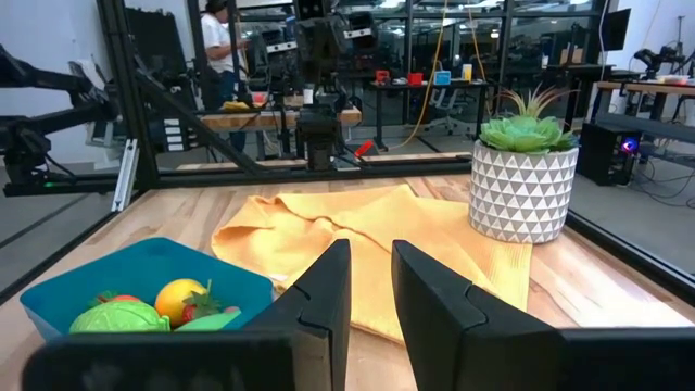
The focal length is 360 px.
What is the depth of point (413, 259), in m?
0.090
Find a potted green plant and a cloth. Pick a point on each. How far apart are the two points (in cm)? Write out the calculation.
Potted green plant: at (525, 152), depth: about 44.5 cm
Cloth: at (283, 228), depth: about 51.8 cm
Difference across the image: about 33.3 cm
Depth difference = 51.8 - 44.5 = 7.3 cm
Total distance = sqrt(difference across the image^2 + depth difference^2) = sqrt(33.3^2 + 7.3^2) = 34.1 cm
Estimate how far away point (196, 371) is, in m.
0.036
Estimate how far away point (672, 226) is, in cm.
243.8
